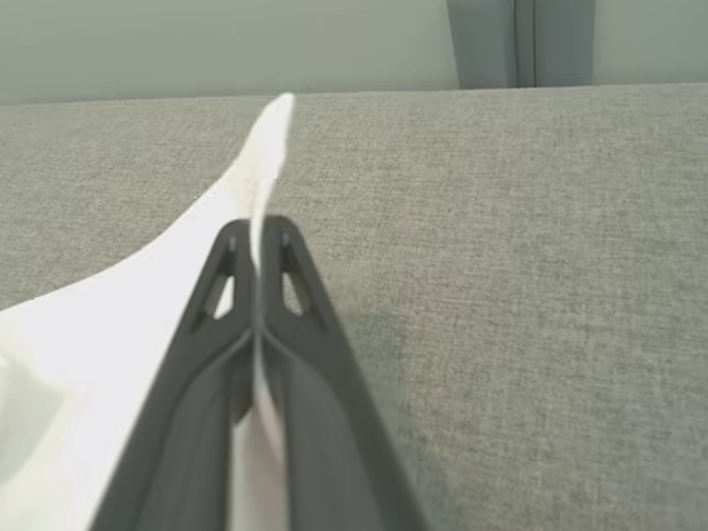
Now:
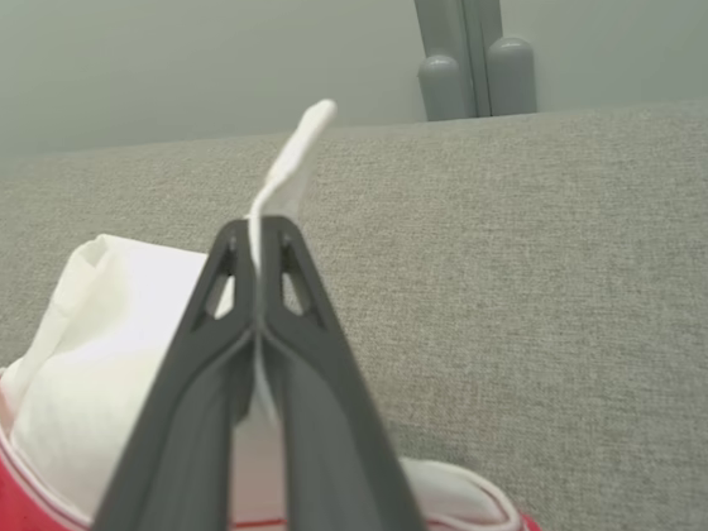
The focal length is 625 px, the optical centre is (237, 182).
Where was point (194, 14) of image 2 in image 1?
out of view
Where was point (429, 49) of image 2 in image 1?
out of view
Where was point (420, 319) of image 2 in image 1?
[459, 493]
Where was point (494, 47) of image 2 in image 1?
out of view
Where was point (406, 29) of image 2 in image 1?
out of view
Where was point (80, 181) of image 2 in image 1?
out of view
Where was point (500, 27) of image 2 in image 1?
out of view
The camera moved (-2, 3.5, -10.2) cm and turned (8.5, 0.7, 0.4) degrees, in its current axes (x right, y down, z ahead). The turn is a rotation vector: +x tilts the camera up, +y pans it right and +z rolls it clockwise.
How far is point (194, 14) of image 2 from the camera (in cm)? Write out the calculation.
In image 1: out of view, so can't triangulate
Depth ≈ 62.7 cm
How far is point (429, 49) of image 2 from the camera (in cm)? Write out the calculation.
In image 1: out of view, so can't triangulate
Depth ≈ 58.6 cm
